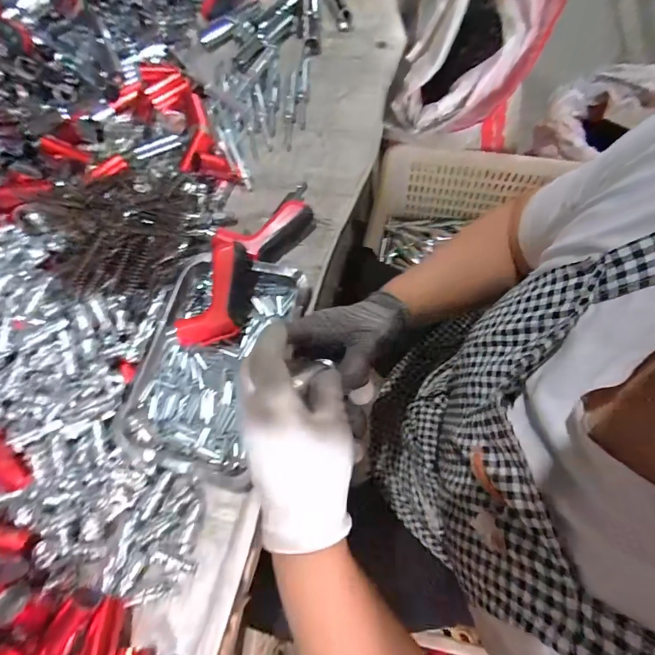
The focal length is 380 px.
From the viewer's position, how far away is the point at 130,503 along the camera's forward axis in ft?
1.370

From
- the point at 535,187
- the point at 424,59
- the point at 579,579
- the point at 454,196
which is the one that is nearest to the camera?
the point at 579,579

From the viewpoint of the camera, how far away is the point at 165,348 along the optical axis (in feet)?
1.541

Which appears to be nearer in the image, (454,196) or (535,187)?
(535,187)

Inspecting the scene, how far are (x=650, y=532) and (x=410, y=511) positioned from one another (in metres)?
0.358

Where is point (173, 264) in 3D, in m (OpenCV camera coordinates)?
(-0.203, -0.084, 0.501)

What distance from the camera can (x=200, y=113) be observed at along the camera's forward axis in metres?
0.580

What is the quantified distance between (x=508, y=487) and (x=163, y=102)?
714 millimetres

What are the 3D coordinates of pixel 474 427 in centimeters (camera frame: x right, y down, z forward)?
(11.2, 7.6, 28.9)

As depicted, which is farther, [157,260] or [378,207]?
[378,207]

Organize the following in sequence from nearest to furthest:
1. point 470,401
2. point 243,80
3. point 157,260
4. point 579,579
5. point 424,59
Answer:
point 579,579 → point 470,401 → point 157,260 → point 243,80 → point 424,59

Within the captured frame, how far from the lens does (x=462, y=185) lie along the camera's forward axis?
3.341ft

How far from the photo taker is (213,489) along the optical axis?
41.9 centimetres

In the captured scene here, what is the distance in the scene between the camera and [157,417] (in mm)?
445

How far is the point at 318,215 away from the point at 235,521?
0.389 metres

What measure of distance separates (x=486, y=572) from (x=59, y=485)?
429 millimetres

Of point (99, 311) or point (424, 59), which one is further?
point (424, 59)

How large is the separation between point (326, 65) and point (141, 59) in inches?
12.38

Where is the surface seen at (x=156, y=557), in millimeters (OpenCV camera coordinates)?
(-179, 241, 397)

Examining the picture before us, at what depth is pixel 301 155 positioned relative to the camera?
562 millimetres

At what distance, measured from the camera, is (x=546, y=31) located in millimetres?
730

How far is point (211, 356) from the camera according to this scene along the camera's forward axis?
46.9 cm

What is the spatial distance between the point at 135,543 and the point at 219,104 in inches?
24.23
